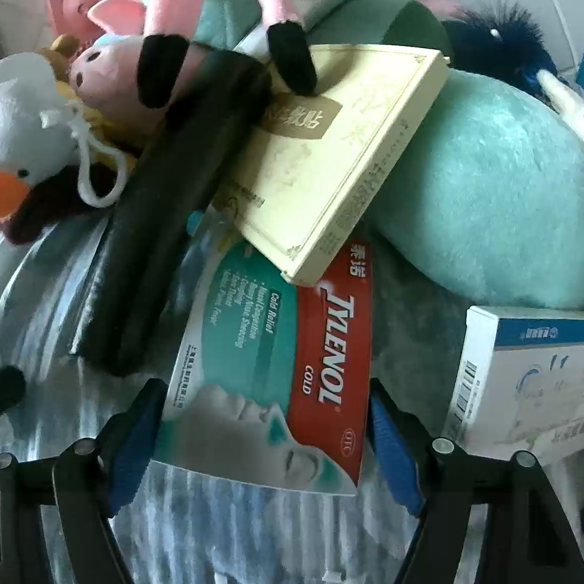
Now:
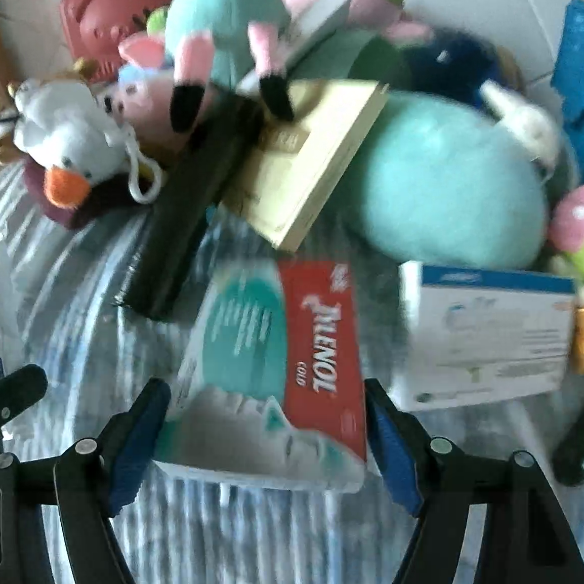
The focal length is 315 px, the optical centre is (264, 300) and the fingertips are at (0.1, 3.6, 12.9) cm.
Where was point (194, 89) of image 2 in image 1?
[172, 47]
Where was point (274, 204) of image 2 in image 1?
[285, 210]
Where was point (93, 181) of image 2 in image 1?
[31, 181]
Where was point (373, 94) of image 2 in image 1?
[434, 63]
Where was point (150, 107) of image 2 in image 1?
[114, 75]
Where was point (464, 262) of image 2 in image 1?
[532, 299]
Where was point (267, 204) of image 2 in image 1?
[275, 208]
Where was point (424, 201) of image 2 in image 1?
[493, 216]
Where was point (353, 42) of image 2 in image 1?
[387, 6]
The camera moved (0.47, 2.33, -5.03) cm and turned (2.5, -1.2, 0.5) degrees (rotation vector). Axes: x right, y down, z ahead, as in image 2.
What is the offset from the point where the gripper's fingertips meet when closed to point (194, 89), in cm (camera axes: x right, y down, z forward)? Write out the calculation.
Match in image 1: (172, 47)
Lens distortion: too large to triangulate
Depth by eye ≈ 14.0 cm
Right of the camera ≈ -3.8 cm
Down from the camera ≈ -11.4 cm
Offset = (right, down, depth) − fingertips = (-3.8, -11.4, 14.0) − (0.1, 3.6, 12.9) = (-3.9, -15.0, 1.1) cm
Between the fingers? no
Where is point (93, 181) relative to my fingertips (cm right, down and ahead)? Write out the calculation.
Match in image 1: (31, 181)
Lens distortion: too large to triangulate
Depth by eye ≈ 14.5 cm
Right of the camera ≈ -9.3 cm
Down from the camera ≈ -6.5 cm
Offset = (right, down, depth) − fingertips = (-9.3, -6.5, 14.5) − (0.1, 3.6, 12.9) = (-9.4, -10.1, 1.6) cm
Between the fingers? no
